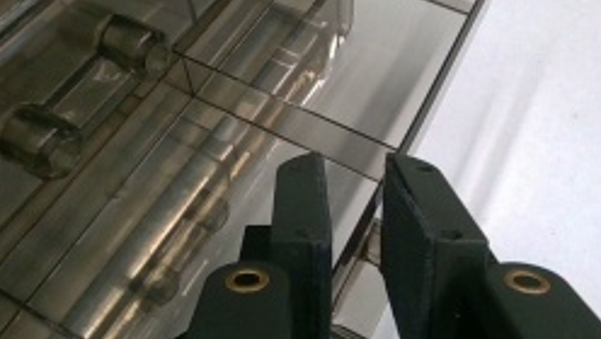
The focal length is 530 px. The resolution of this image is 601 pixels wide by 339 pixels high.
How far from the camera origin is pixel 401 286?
89 millimetres

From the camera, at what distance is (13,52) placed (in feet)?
0.276

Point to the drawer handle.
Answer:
[371,238]

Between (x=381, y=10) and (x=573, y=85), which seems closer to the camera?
(x=573, y=85)

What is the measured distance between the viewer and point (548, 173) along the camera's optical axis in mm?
186

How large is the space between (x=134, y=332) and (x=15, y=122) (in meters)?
0.086

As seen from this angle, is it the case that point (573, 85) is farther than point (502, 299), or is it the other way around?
point (573, 85)

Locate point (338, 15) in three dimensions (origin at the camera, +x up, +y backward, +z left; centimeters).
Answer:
(6.1, -20.7, -1.5)

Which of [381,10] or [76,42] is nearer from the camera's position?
[76,42]

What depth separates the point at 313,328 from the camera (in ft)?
0.261

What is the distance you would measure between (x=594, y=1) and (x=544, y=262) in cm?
13.1

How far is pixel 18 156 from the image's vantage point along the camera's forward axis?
9.0 centimetres

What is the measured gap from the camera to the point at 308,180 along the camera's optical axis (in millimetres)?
96

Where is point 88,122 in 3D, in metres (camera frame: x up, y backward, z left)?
(0.008, -0.094, 0.038)

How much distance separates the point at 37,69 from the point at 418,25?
0.561 ft

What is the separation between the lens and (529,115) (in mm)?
199

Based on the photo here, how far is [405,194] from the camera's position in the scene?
90 mm

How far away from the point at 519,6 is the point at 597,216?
4.04 inches
